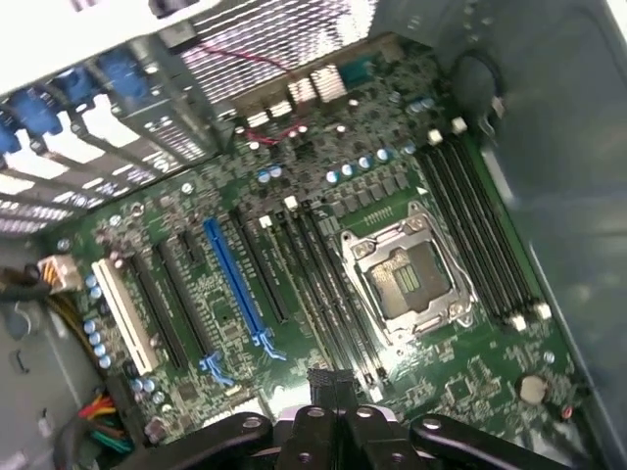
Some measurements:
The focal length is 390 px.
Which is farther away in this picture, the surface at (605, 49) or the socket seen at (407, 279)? The socket seen at (407, 279)
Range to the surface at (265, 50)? 21.8 centimetres
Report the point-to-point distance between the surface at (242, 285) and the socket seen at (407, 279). 12.3 centimetres
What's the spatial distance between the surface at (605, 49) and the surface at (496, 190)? 14.1 centimetres
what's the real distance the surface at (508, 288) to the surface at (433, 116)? 14.3 centimetres
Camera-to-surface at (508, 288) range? 29.0 centimetres
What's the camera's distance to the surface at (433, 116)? 29.6 centimetres
